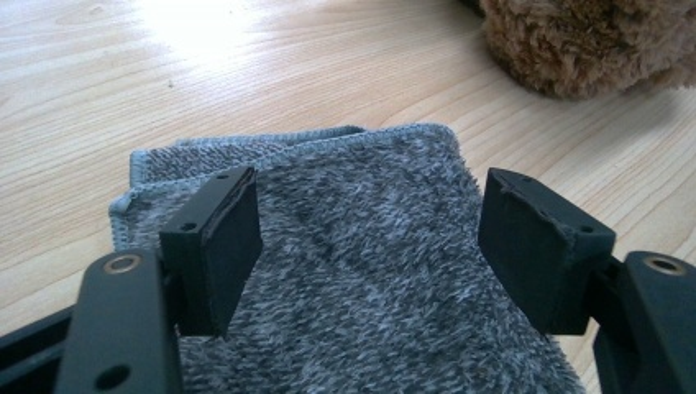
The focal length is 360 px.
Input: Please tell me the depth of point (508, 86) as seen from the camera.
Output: around 8.9 inches
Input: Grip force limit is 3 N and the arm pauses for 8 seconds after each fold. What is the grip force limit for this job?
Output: 3 N
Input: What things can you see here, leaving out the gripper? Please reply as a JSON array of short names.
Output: ["folded grey cloth", "brown fluffy object", "wooden surface"]
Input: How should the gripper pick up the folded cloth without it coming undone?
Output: Pinch all the folded layers together and lift slowly.
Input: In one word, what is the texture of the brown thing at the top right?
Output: Fluffy
